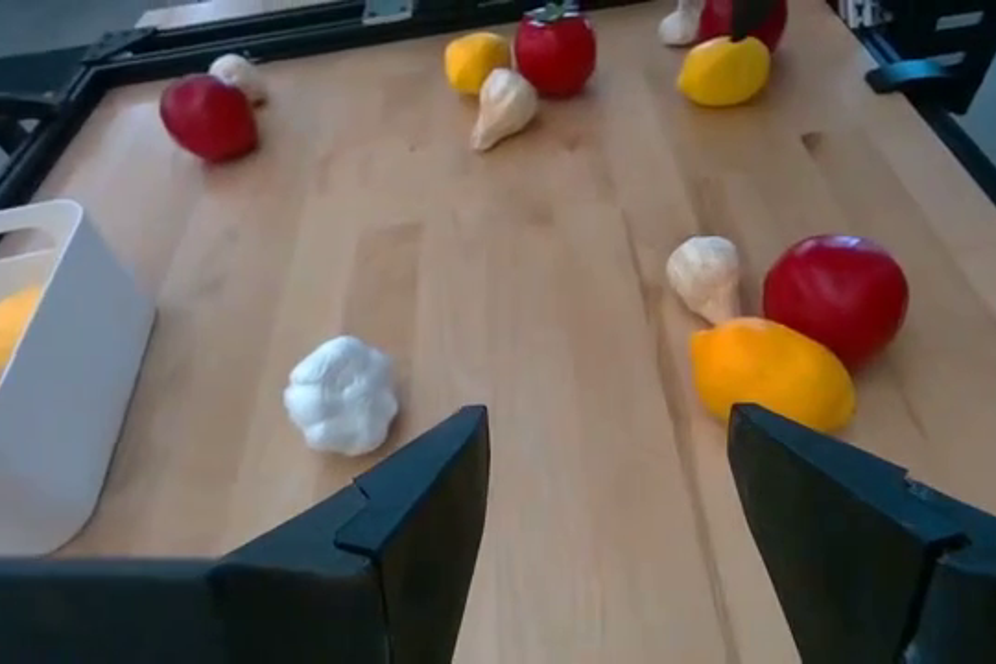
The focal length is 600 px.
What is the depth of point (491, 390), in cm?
33.4
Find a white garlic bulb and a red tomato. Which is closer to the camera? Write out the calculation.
White garlic bulb: pixel (235, 71), depth ~ 53.8 cm
Red tomato: pixel (836, 284), depth ~ 28.7 cm
Comparison: 28.7 < 53.8
Closer: red tomato
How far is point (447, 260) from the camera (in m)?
0.40
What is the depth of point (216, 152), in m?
0.49
